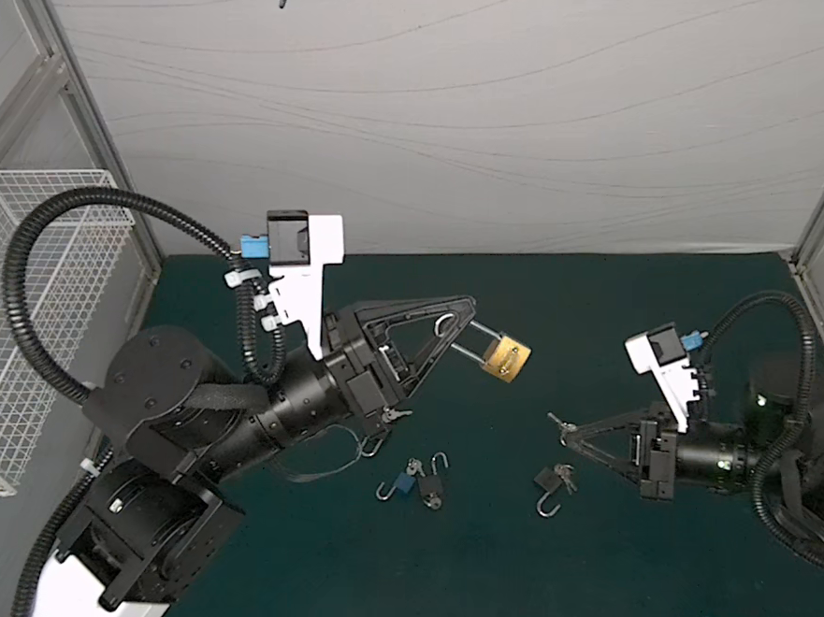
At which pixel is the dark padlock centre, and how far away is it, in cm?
(432, 496), 94.2 cm
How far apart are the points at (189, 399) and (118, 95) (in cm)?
84.0
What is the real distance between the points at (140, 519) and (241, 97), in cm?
78.0
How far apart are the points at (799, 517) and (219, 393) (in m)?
0.439
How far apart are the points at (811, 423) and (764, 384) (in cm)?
4.5
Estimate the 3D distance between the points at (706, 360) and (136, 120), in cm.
90.4
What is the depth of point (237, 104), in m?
1.032
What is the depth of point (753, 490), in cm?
54.5
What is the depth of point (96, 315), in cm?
74.1
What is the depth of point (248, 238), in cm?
42.2
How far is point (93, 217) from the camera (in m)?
0.741
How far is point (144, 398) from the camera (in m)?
0.366
